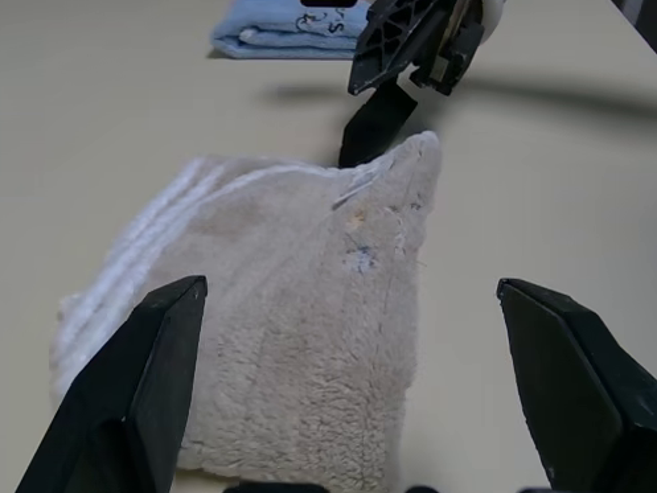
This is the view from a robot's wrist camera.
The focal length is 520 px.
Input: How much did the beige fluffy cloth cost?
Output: I can't tell its price from a photo.
Input: Could you work out the distance between the spot at pixel 417,464 and the towel seen at 291,315, in cm? Say it as you would aloud.
Output: six centimetres
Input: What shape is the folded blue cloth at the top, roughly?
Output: Roughly rectangular
Input: depth from camera for the spot at pixel 417,464
[cm] Say it as you would aloud.
Output: seventeen centimetres
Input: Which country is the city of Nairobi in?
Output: Kenya
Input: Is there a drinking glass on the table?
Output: No, there isn't.
